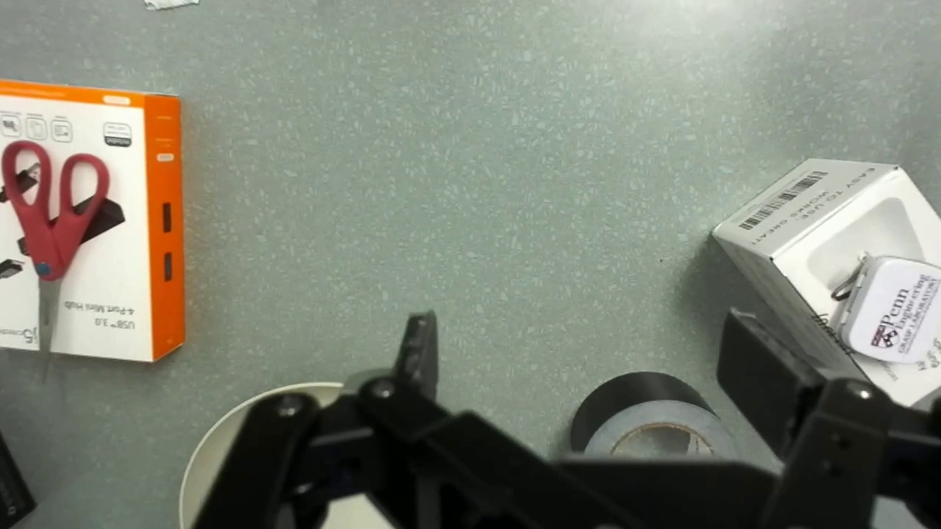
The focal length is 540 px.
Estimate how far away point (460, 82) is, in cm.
39.3
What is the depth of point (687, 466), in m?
0.095
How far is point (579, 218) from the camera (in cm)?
41.1
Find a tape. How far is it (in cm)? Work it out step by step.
Pixel: (645, 417)
Opposite edges: (576, 413), (715, 414)
Size in the image = sqrt((715 - 576)^2 + (414 - 413)^2) = 139 px
Real size ≈ 10.1 cm
Depth = focal length * real size / size in the image = 540 * 10.1 / 139 = 39.2 cm
